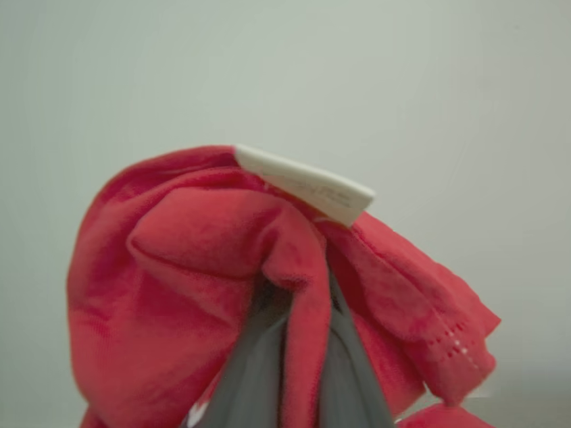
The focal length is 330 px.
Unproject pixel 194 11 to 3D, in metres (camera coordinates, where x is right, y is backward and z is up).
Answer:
(-0.144, -0.547, 0.321)

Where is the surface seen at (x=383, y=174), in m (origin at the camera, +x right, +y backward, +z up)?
(0.179, -0.602, 0.073)

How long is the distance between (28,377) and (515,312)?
100.0 centimetres

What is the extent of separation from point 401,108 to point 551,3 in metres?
0.338

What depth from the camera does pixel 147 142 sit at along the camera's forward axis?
1.878ft

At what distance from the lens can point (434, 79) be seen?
22.95 inches

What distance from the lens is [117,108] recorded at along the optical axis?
0.563m

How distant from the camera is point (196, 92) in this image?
0.566 metres

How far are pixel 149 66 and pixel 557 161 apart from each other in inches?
30.30

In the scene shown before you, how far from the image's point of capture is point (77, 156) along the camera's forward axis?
1.869 feet

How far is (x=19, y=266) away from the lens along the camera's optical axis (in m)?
0.588

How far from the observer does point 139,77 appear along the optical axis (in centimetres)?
55.8

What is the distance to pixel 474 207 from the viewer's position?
2.038ft

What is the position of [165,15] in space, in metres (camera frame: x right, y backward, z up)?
(-0.189, -0.546, 0.313)

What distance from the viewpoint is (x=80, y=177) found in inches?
22.60

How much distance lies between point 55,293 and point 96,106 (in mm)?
340

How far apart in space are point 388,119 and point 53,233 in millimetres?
620

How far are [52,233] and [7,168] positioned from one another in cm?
12.5
